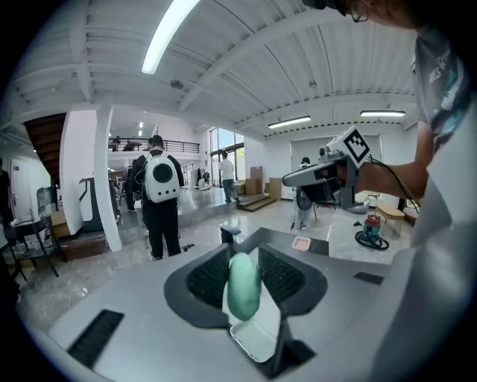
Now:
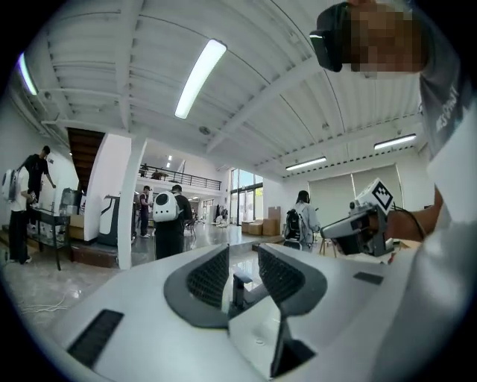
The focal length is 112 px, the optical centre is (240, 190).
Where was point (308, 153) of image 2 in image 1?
[293, 111]
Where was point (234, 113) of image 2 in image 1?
[211, 64]
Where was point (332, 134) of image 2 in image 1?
[318, 94]
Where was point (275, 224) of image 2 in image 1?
[257, 184]
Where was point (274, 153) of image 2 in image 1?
[256, 109]
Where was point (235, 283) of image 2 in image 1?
[224, 237]
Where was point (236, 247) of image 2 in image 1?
[221, 207]
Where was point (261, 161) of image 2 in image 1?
[242, 118]
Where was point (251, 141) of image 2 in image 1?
[231, 95]
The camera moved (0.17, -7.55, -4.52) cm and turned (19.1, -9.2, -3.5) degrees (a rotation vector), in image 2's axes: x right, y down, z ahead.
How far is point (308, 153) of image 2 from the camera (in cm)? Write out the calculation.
Match in image 1: (293, 111)
Lens distortion: too large to triangulate
Depth by eye: about 256.8 cm
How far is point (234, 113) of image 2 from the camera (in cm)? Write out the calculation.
Match in image 1: (211, 64)
Lens distortion: too large to triangulate
Depth by eye: about 177.5 cm
